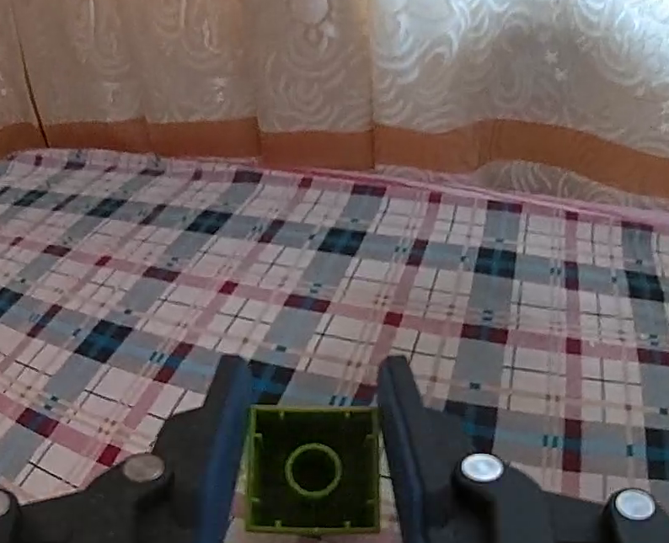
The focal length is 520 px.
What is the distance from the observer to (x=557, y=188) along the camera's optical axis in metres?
0.33

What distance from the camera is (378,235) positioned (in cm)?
28.4

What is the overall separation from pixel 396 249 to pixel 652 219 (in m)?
0.17

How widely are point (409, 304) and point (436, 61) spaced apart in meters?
0.15

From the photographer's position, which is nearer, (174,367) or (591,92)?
(174,367)

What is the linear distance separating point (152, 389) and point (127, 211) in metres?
0.16

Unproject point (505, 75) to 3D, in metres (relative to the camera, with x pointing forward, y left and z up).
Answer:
(0.303, -0.111, 0.125)

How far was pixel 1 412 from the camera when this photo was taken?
0.19 metres

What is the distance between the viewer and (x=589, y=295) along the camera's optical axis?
234 mm

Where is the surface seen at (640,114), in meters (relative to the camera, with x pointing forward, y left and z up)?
(0.271, -0.193, 0.095)

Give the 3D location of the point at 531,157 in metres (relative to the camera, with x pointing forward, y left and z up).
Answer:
(0.330, -0.136, 0.076)

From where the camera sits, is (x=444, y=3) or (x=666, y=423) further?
(x=444, y=3)

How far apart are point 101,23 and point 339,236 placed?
0.798 feet

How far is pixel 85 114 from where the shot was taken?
0.39 meters

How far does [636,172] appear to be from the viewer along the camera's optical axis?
0.29 meters

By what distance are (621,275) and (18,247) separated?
0.36 metres

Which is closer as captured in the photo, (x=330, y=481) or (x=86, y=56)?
(x=330, y=481)

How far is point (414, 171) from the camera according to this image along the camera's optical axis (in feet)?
1.09

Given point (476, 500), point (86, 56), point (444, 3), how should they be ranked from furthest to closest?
1. point (86, 56)
2. point (444, 3)
3. point (476, 500)

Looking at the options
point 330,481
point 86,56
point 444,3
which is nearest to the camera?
point 330,481

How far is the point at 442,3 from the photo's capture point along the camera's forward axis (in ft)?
0.85

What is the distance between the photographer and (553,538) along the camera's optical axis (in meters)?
0.07

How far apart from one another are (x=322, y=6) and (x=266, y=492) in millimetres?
265
